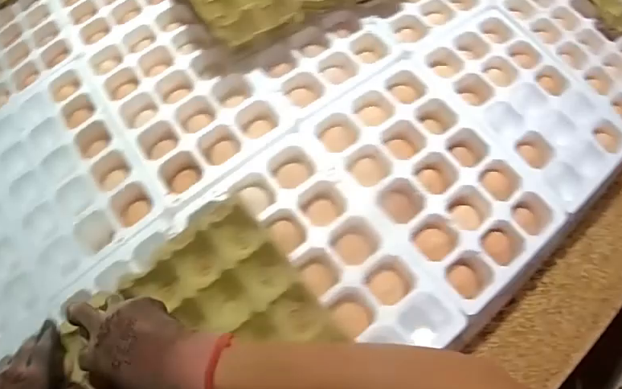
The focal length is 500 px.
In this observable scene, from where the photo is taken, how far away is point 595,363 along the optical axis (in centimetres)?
116.0

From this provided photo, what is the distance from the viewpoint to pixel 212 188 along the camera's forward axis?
1.818ft

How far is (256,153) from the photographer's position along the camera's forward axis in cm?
56.9

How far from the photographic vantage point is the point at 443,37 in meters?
0.647

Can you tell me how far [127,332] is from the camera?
13.97 inches

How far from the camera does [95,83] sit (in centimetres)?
61.7

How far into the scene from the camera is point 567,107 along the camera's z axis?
0.598 m

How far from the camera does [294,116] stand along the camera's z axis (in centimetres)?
59.2
